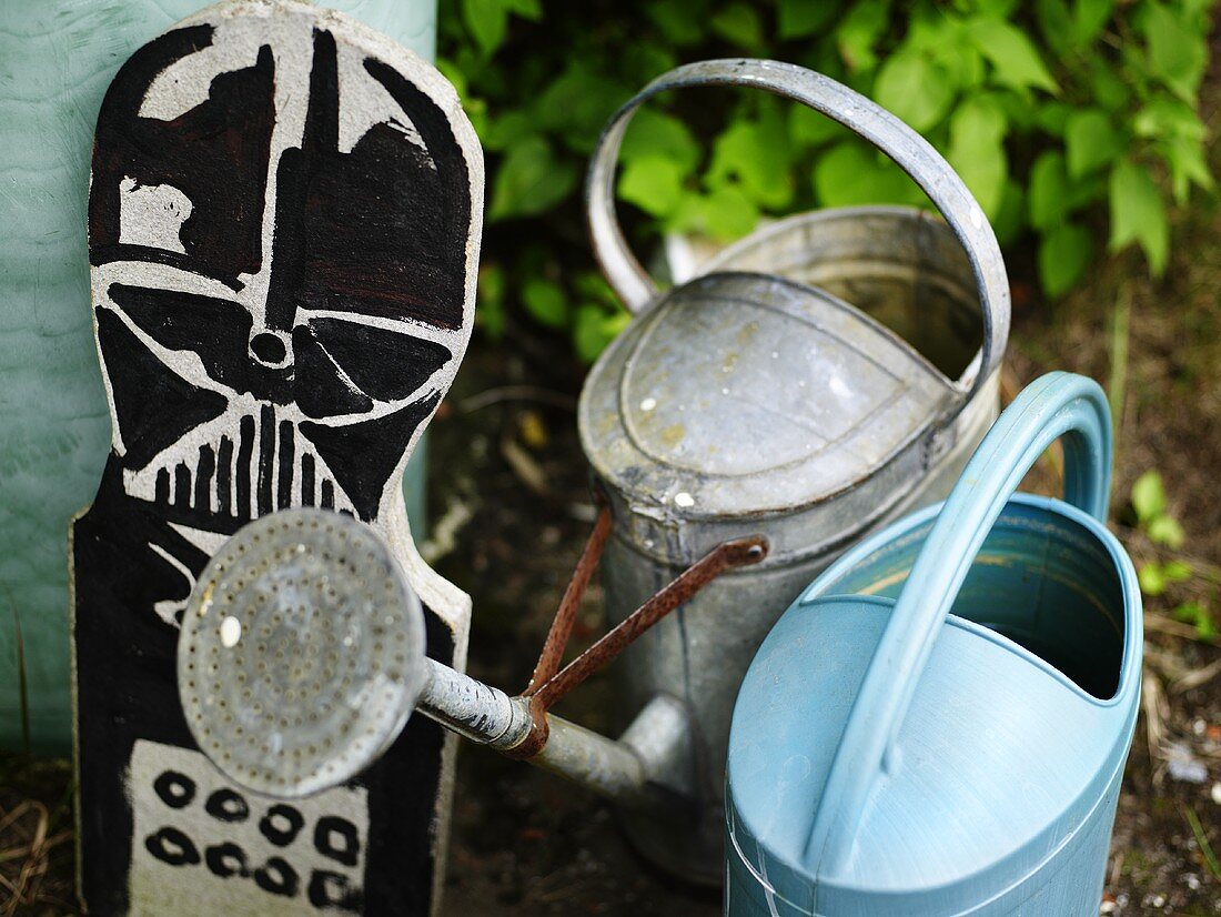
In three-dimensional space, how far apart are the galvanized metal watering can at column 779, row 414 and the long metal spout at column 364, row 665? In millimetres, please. 316 mm
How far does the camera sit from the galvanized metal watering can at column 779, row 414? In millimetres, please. 1017 mm
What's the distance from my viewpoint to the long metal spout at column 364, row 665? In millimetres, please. 797 mm
